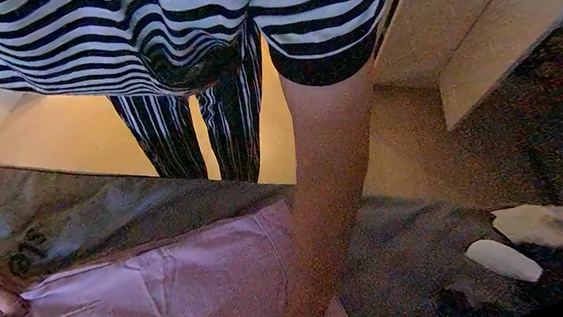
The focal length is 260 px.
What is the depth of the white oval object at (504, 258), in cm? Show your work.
Opposite edges: (470, 244), (539, 278)
Actual size: about 12.7 cm
Apparent size = sqrt((539 - 470)^2 + (278 - 244)^2) = 77 px
Distance from the camera = focal length * actual size / apparent size = 260 * 12.7 / 77 = 42.9 cm
